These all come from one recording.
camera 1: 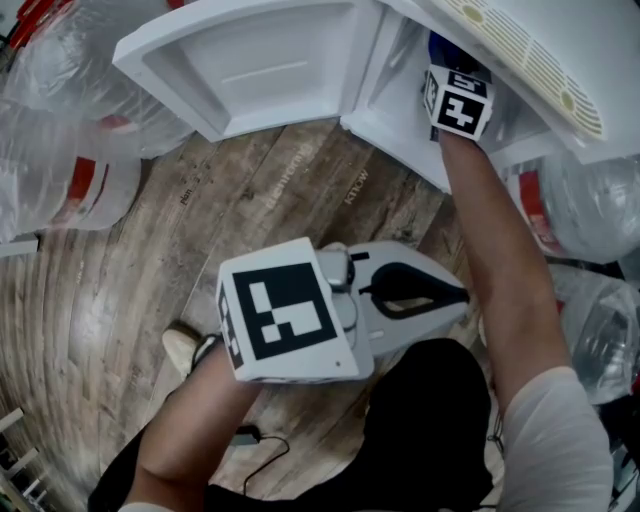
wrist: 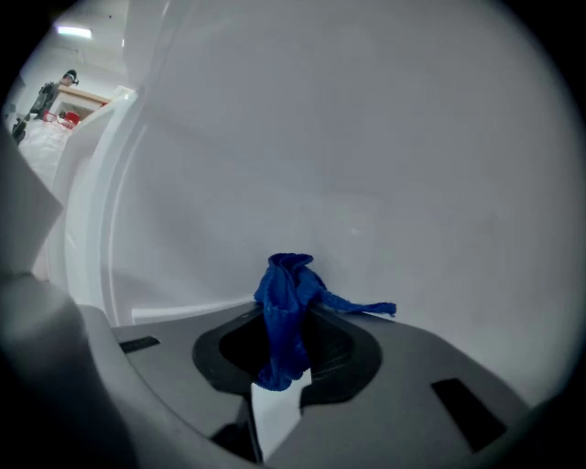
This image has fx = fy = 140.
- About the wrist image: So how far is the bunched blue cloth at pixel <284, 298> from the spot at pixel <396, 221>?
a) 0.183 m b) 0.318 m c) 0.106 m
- c)
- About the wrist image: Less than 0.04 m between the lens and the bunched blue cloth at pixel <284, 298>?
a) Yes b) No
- b)
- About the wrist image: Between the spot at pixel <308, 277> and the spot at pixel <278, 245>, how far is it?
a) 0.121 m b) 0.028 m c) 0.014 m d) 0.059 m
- d)
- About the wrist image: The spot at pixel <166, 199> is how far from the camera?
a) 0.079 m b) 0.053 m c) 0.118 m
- a)
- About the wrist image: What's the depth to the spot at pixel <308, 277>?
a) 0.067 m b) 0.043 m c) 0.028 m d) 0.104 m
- d)
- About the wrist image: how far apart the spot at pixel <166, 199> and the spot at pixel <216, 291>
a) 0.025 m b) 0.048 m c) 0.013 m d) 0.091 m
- d)
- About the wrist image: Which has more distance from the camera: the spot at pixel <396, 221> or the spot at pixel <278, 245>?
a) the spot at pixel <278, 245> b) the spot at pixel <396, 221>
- a)
